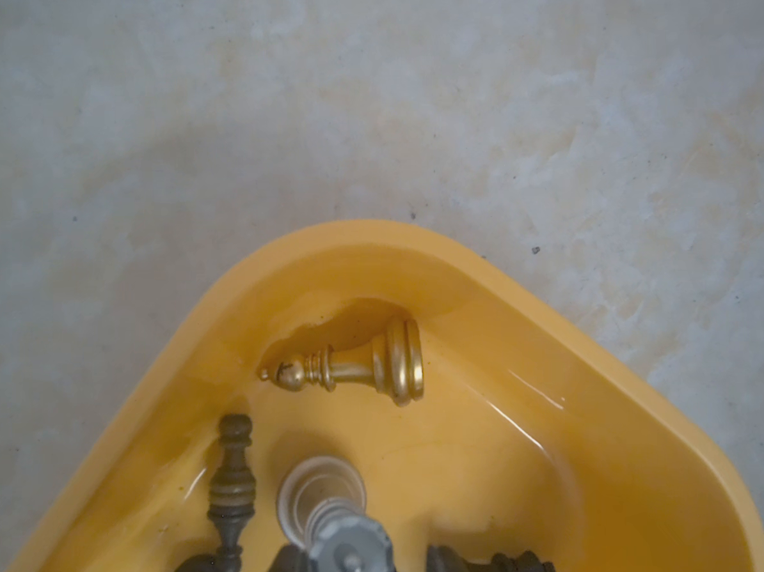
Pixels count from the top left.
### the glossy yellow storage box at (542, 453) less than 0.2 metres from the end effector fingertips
Yes.

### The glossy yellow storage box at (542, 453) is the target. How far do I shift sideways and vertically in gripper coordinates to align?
Right by 0.073 metres and down by 0.032 metres.

